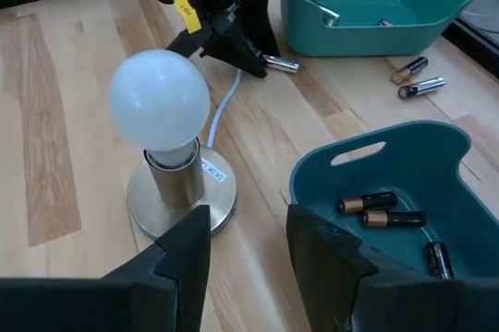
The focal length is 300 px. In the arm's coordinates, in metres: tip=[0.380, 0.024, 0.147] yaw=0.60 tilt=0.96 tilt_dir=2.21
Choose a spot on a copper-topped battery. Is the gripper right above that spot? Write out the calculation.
Copper-topped battery: at (382, 201)
Spot straight below the gripper: (242, 298)
Error right in the image ≈ 0.125 m
Error up in the image ≈ 0.075 m
Image right, in the arm's axes = (cos(yaw), sin(yaw)) = (cos(0.60), sin(0.60)) = (0.825, 0.565)
Image up, in the arm's axes = (-sin(yaw), cos(yaw)) = (-0.565, 0.825)
Move = error right * image right + error up * image up = 0.125 * (0.825, 0.565) + 0.075 * (-0.565, 0.825) = (0.061, 0.132) m
Goal = tip + move = (0.380, 0.024) + (0.061, 0.132) = (0.441, 0.156) m
Distance to move = sqrt(0.061^2 + 0.132^2) = 0.145 m
Lined up (within 0.02 m)? 0.145 >= 0.02, so no
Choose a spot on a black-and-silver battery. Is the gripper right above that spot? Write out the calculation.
Black-and-silver battery: at (412, 90)
Spot straight below the gripper: (242, 298)
Error right in the image ≈ 0.198 m
Error up in the image ≈ 0.210 m
Image right, in the arm's axes = (cos(yaw), sin(yaw)) = (cos(0.60), sin(0.60)) = (0.825, 0.565)
Image up, in the arm's axes = (-sin(yaw), cos(yaw)) = (-0.565, 0.825)
Move = error right * image right + error up * image up = 0.198 * (0.825, 0.565) + 0.210 * (-0.565, 0.825) = (0.045, 0.285) m
Goal = tip + move = (0.380, 0.024) + (0.045, 0.285) = (0.425, 0.309) m
Distance to move = sqrt(0.045^2 + 0.285^2) = 0.289 m
Lined up (within 0.02 m)? 0.289 >= 0.02, so no
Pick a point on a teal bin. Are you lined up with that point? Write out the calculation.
Teal bin: at (406, 32)
Spot straight below the gripper: (242, 298)
Error right in the image ≈ 0.199 m
Error up in the image ≈ 0.272 m
Image right, in the arm's axes = (cos(yaw), sin(yaw)) = (cos(0.60), sin(0.60)) = (0.825, 0.565)
Image up, in the arm's axes = (-sin(yaw), cos(yaw)) = (-0.565, 0.825)
Move = error right * image right + error up * image up = 0.199 * (0.825, 0.565) + 0.272 * (-0.565, 0.825) = (0.010, 0.337) m
Goal = tip + move = (0.380, 0.024) + (0.010, 0.337) = (0.390, 0.361) m
Distance to move = sqrt(0.010^2 + 0.337^2) = 0.337 m
Lined up (within 0.02 m)? 0.337 >= 0.02, so no
